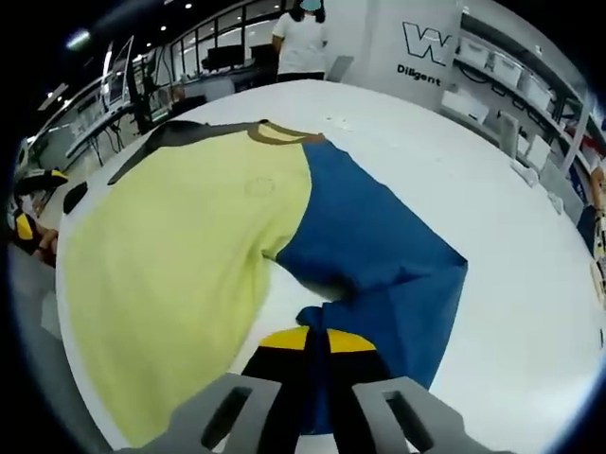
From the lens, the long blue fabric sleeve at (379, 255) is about 15 cm away.
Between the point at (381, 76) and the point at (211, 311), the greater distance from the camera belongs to the point at (381, 76).
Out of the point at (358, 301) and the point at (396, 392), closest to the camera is the point at (396, 392).
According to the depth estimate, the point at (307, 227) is 17 cm from the camera.
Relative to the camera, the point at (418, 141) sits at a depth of 34 cm.
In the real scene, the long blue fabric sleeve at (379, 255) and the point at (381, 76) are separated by 259 cm, point to point.
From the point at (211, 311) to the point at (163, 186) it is 20 cm.
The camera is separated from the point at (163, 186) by 21 cm.
